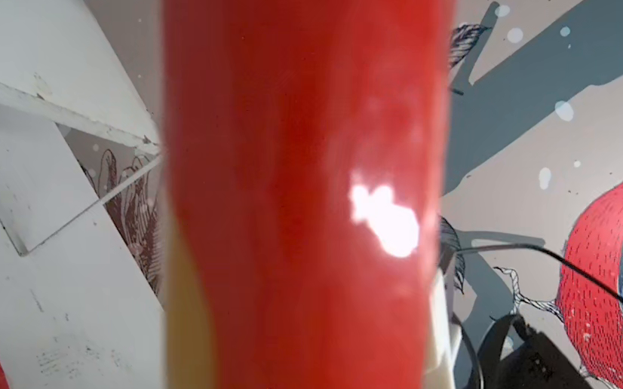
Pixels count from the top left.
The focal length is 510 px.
- Find the distance between point <578, 65> and point <56, 68>. Use centimetres. Round it. Just the number.
= 59
- From this vantage point, how far off is point <509, 262>, in centimetres? Round it. Just the number.
= 66
- Please verify whether the lens is less than 28 cm from point <87, 248>. Answer yes or no.
= no
